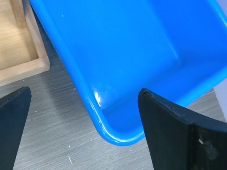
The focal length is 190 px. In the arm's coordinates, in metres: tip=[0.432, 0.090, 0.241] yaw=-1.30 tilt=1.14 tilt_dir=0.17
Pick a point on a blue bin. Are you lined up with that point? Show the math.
Blue bin: pixel (130, 28)
Where the gripper would land, going straight down: (61, 107)
Error right in the image ~ 0.151 m
Error up in the image ~ 0.178 m
Image right, in the arm's axes = (cos(yaw), sin(yaw)) = (cos(-1.30), sin(-1.30)) = (0.267, -0.964)
Image up, in the arm's axes = (-sin(yaw), cos(yaw)) = (0.964, 0.267)
Move = error right * image right + error up * image up = 0.151 * (0.267, -0.964) + 0.178 * (0.964, 0.267) = (0.212, -0.098) m
Goal = tip + move = (0.432, 0.090) + (0.212, -0.098) = (0.644, -0.008) m
Distance to move = sqrt(0.212**2 + (-0.098)**2) = 0.234 m
Lined up (within 0.02 m)? 0.234 >= 0.02, so no
